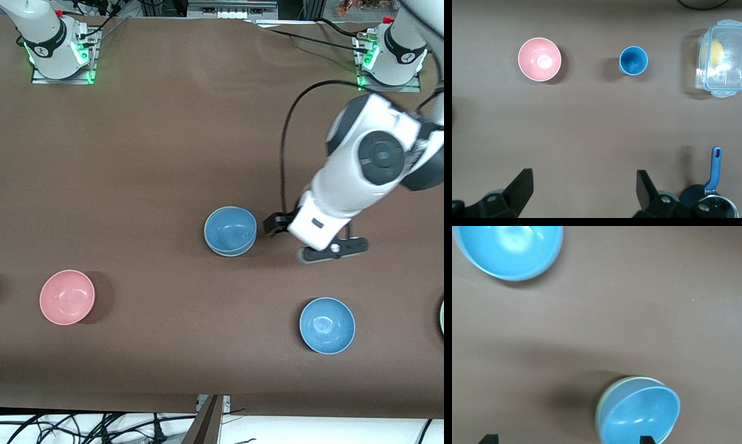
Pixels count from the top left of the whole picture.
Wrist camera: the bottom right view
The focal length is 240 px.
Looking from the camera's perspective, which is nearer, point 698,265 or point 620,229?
point 620,229

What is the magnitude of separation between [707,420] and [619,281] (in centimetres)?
32.2

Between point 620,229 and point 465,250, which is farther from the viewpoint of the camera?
point 620,229

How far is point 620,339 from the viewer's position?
0.413 metres

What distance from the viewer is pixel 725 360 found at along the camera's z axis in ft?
1.513

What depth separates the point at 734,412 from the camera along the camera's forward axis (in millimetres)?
479

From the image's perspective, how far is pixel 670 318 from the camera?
42.8 cm

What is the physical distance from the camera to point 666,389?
378 millimetres

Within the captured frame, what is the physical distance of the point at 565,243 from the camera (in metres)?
0.377

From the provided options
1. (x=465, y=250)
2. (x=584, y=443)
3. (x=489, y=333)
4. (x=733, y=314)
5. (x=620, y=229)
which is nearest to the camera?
(x=465, y=250)

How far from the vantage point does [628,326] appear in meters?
0.413

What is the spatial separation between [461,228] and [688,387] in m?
0.446

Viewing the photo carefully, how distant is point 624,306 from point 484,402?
0.922ft

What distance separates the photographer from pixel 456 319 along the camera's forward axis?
0.354m

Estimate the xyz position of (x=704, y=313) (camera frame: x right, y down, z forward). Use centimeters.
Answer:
(19.2, -3.8, 44.1)

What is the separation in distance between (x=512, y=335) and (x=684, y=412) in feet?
1.144

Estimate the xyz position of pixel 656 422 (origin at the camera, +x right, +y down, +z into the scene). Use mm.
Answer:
(104, 154, 416)
